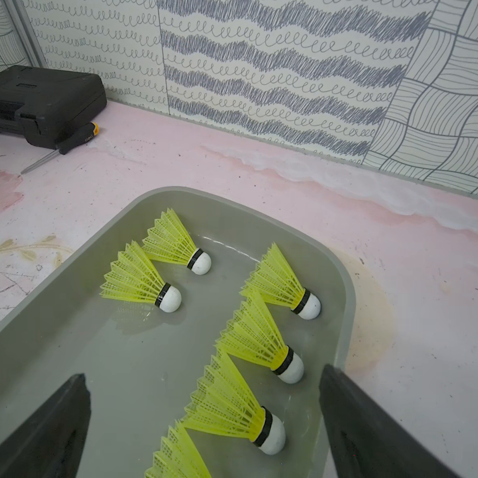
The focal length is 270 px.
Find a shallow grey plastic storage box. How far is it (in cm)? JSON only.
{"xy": [141, 351], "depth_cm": 27.1}
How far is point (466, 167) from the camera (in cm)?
41.6
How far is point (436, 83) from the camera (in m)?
0.369
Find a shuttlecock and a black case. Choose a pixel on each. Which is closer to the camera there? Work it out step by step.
Shuttlecock: at (274, 281), depth ≈ 26.8 cm
Black case: at (37, 103), depth ≈ 48.3 cm
Depths: 26.8 < 48.3
Closer: shuttlecock
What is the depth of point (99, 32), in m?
0.572
